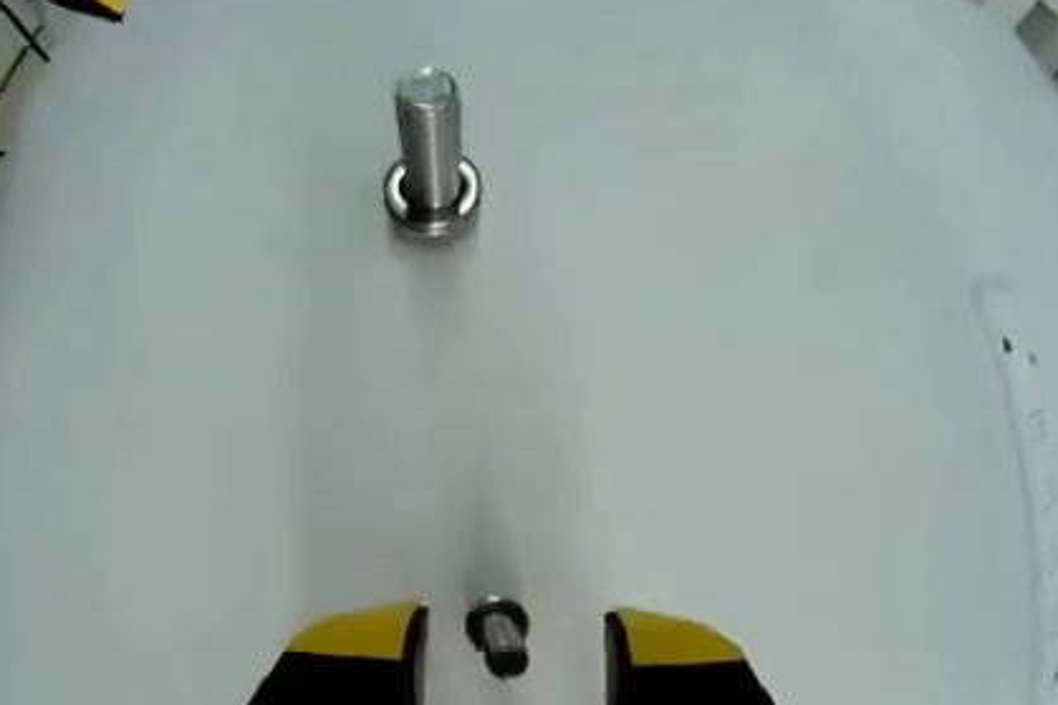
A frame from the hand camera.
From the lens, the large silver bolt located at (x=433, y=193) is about 17 cm away.
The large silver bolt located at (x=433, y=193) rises 7 cm from the work surface.
